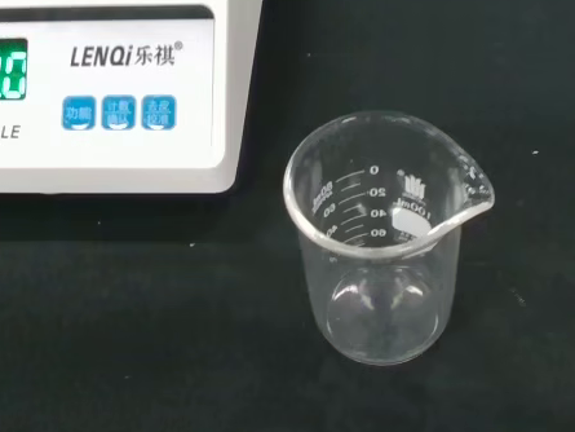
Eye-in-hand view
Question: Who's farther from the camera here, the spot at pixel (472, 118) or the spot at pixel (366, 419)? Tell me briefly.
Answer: The farther one is the spot at pixel (472, 118).

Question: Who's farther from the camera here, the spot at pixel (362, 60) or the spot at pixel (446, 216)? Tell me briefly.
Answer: The farther one is the spot at pixel (362, 60).

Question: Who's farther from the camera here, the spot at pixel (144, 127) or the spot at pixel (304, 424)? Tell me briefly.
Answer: The farther one is the spot at pixel (144, 127).

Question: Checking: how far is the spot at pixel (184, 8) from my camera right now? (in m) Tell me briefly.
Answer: It's 0.319 meters away.

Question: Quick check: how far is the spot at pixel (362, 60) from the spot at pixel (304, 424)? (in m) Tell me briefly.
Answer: Straight line: 0.176 meters.

